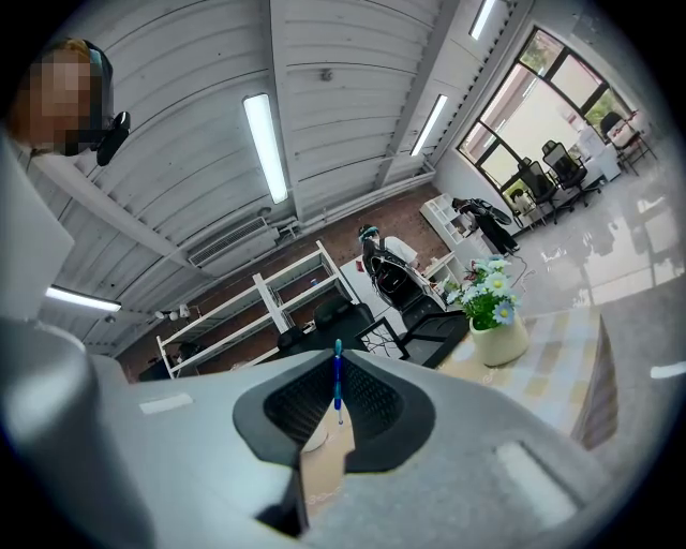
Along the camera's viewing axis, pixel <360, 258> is 2.26 m out.
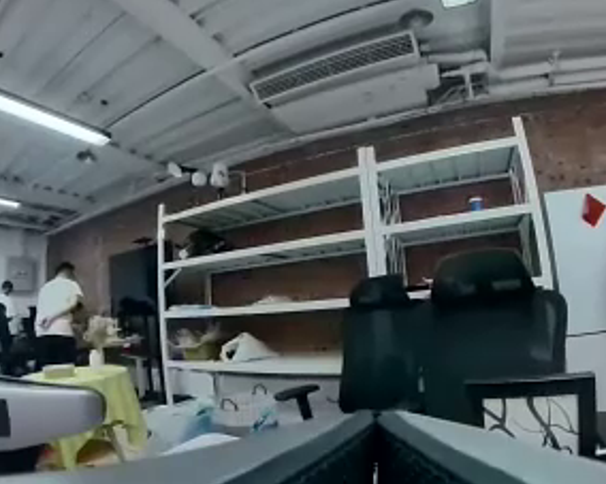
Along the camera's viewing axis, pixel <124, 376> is 1.60 m out.
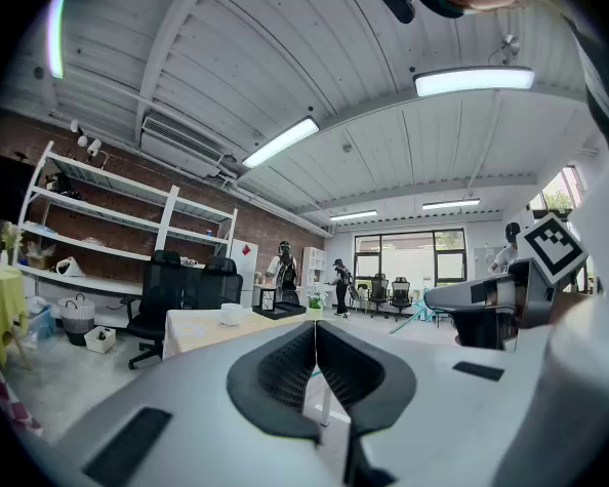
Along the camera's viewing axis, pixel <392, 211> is 3.79 m out.
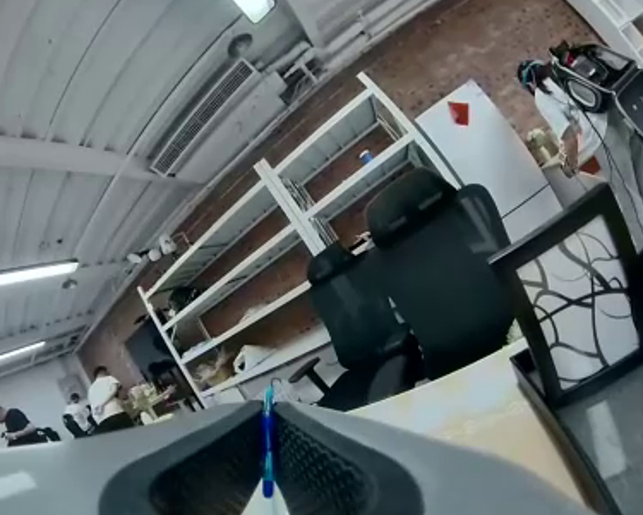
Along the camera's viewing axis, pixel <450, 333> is 0.86 m out.
